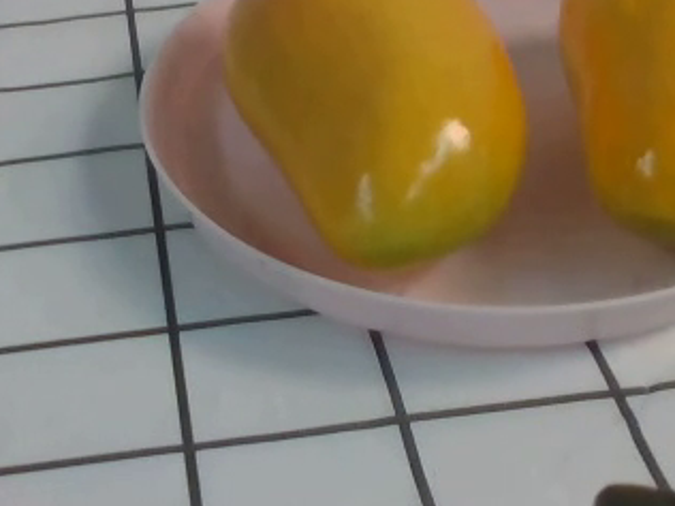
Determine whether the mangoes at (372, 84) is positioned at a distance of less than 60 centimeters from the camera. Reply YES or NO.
YES

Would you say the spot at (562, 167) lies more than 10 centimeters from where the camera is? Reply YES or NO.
YES

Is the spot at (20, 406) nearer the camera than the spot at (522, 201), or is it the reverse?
The spot at (20, 406)

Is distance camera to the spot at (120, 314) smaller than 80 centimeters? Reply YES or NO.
YES

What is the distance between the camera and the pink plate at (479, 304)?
31.0 centimeters

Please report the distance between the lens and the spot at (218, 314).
31.5 centimeters

